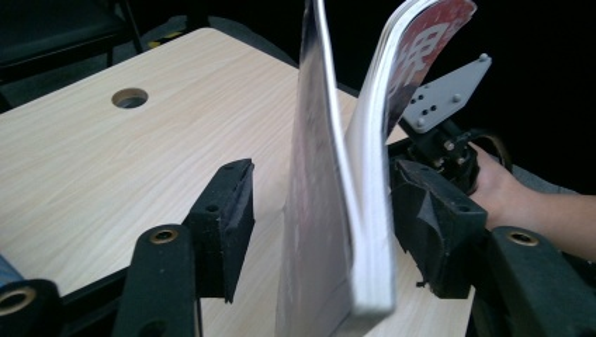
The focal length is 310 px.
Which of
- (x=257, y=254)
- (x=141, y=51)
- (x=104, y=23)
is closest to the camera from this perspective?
(x=257, y=254)

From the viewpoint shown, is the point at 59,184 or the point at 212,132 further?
the point at 212,132

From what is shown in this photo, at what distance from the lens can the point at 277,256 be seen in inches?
12.84

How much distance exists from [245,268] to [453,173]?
0.718ft

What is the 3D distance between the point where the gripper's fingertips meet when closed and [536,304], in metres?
0.07

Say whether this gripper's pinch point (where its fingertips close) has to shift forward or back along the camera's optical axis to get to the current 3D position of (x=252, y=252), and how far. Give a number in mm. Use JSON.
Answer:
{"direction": "forward", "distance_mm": 213}

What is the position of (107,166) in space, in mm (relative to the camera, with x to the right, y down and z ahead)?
(-232, -3, 370)

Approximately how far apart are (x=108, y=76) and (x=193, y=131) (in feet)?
0.61

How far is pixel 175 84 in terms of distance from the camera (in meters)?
0.49

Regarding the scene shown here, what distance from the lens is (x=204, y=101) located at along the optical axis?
1.545 ft

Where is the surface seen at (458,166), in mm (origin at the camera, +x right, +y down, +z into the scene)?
(137, -2, 258)

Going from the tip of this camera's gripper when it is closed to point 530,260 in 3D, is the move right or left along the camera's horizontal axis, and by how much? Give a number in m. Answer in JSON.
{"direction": "right", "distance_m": 0.036}

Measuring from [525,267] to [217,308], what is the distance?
280mm

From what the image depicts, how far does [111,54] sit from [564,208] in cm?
166.9

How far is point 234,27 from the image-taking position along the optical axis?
182.4cm

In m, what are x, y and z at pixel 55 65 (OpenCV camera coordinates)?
(-0.724, -0.310, 0.904)

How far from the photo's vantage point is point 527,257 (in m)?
0.06

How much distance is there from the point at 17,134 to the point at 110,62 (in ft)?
4.04

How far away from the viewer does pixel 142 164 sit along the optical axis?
379 millimetres

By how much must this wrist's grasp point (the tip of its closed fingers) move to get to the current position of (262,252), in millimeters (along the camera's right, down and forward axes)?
(-48, 82, 215)

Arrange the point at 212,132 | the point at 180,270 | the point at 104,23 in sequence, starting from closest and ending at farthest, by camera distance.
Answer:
the point at 180,270, the point at 212,132, the point at 104,23

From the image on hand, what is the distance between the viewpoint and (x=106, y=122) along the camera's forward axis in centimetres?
41.5

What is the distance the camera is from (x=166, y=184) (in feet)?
1.20

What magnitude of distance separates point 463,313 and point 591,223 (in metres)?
0.15

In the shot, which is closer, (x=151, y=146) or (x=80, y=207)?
(x=80, y=207)

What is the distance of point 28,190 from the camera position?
0.34 metres

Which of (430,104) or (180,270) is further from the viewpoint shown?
(430,104)
